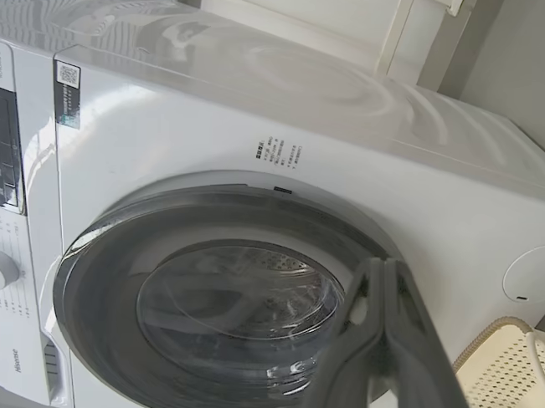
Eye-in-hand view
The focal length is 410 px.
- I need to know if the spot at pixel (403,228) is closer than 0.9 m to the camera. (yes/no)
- yes
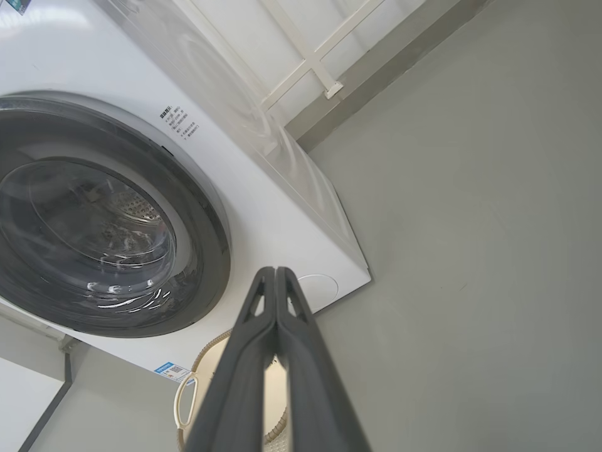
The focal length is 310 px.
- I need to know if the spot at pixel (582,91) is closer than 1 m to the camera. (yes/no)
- yes
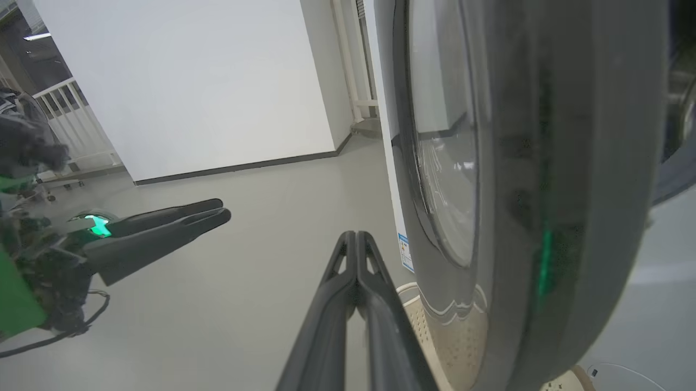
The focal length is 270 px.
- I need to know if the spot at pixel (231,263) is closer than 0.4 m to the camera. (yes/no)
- no
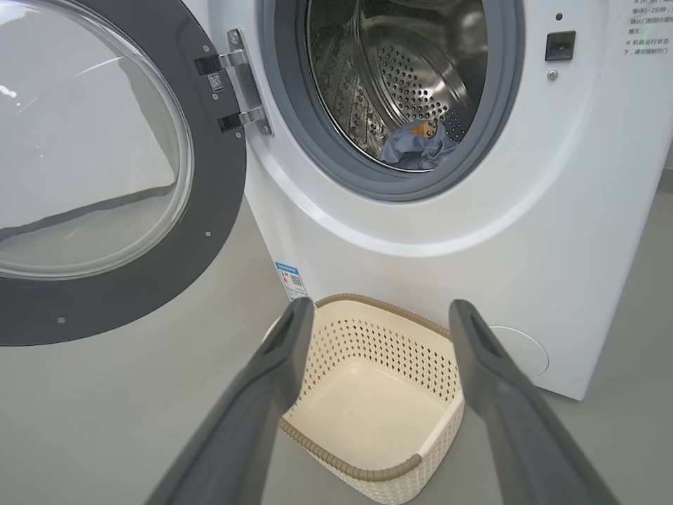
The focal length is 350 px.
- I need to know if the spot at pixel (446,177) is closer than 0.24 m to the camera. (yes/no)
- no
